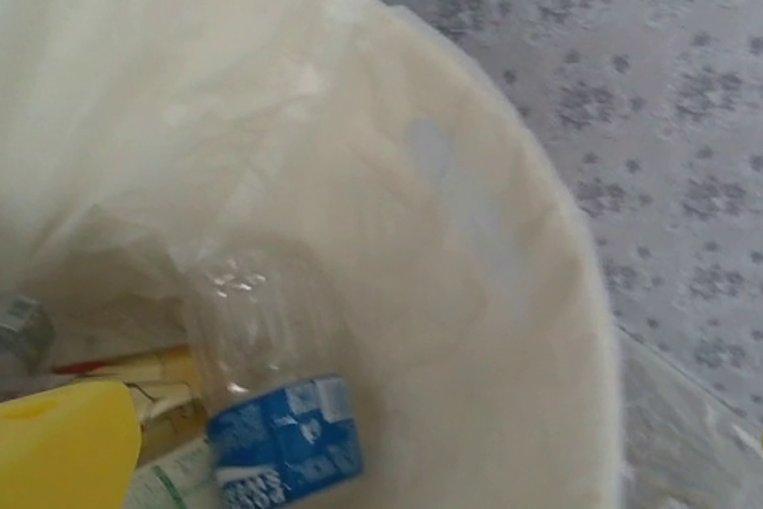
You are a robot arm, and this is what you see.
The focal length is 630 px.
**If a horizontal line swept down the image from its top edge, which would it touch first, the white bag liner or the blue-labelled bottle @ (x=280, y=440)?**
The white bag liner.

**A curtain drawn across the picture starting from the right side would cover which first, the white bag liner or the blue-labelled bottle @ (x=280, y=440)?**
The white bag liner.

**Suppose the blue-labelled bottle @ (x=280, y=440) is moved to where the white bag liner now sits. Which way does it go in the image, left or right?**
Right.

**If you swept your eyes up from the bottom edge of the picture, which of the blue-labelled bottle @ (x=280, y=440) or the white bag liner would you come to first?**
The blue-labelled bottle.

